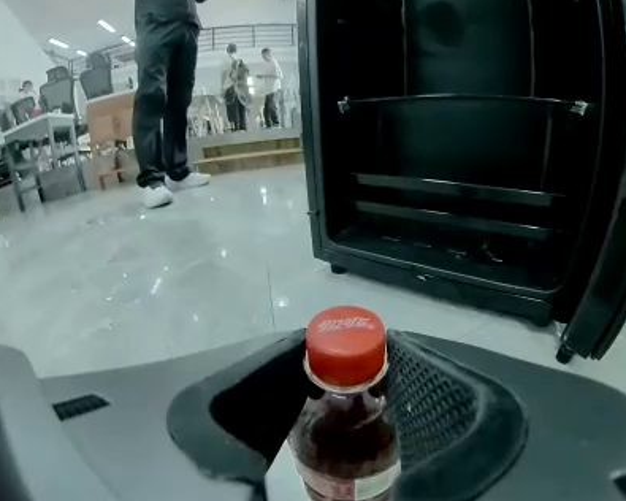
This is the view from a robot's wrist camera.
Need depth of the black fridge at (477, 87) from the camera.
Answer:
Its depth is about 34.8 cm.
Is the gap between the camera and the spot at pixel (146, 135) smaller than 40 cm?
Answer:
nope
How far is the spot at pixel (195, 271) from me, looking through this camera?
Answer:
I'd say 43.9 cm.
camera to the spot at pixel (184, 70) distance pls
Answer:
The camera is 99.9 cm from the spot at pixel (184, 70).
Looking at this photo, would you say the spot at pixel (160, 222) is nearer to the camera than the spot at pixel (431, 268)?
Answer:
nope
